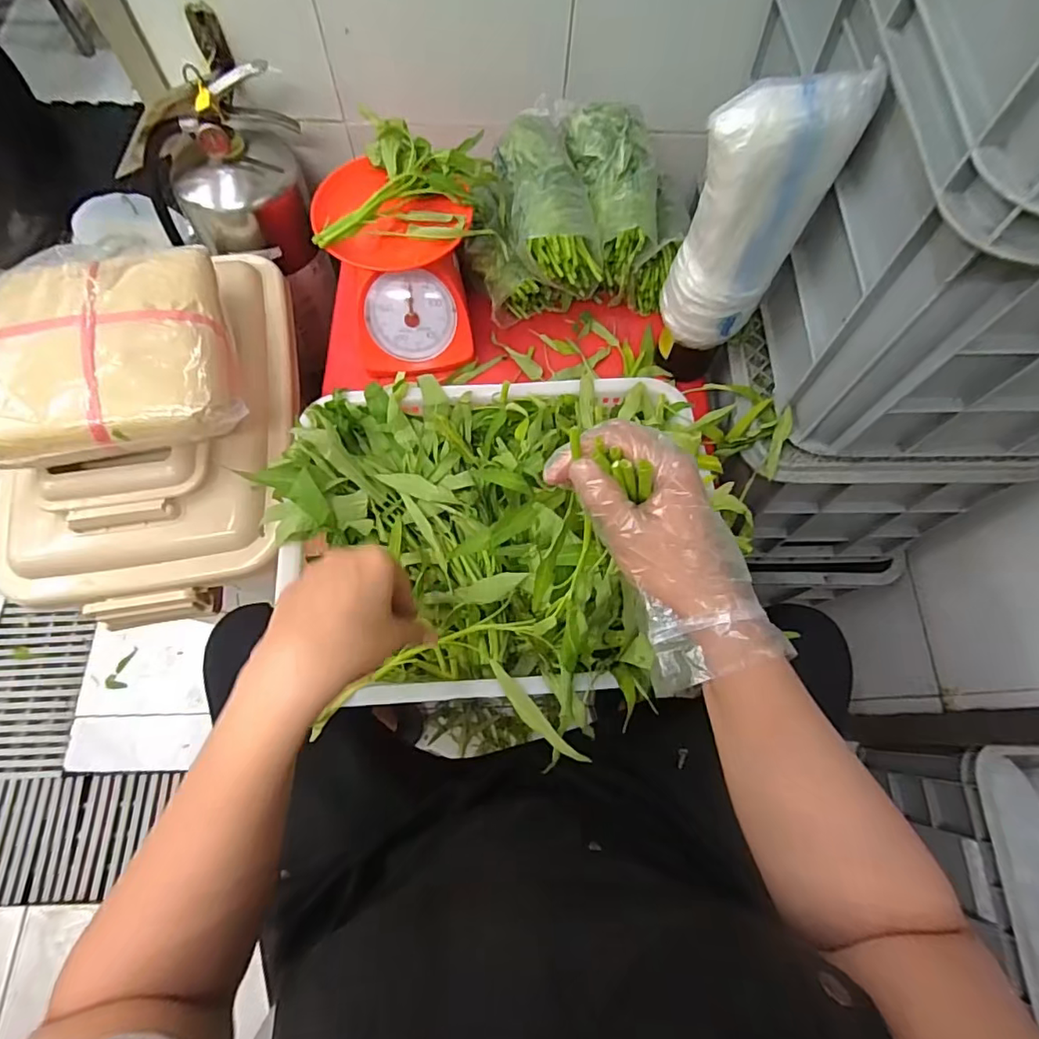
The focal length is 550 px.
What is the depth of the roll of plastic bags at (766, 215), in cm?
51.7
